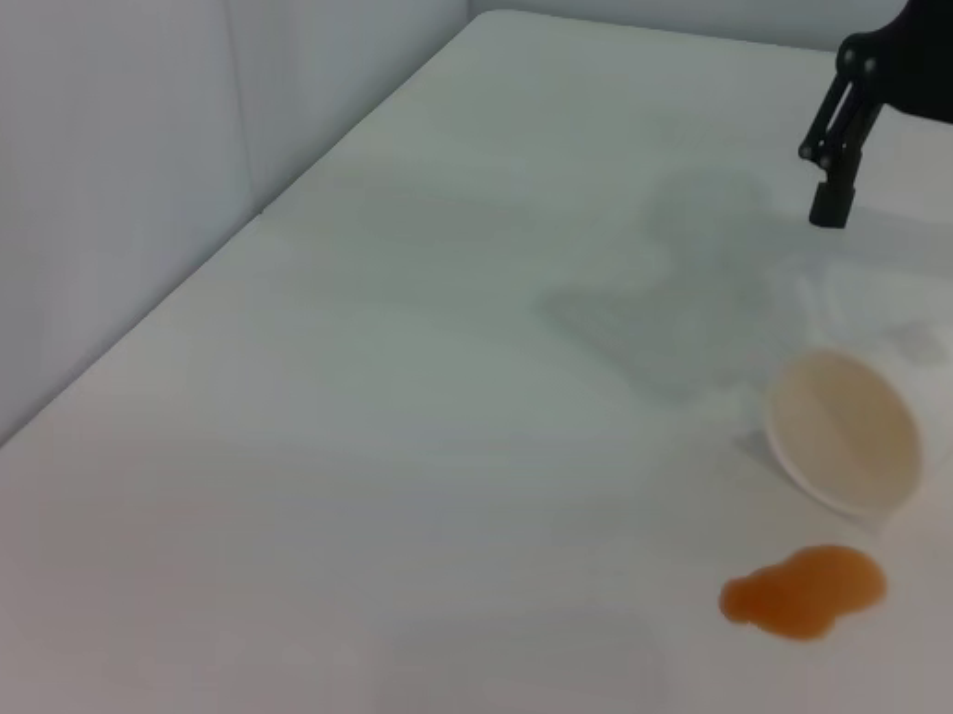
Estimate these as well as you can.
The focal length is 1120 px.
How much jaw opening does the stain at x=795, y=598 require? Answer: Roughly 0.035 m.
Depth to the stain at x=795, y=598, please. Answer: Roughly 0.439 m.
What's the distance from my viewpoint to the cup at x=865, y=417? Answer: Roughly 0.467 m.
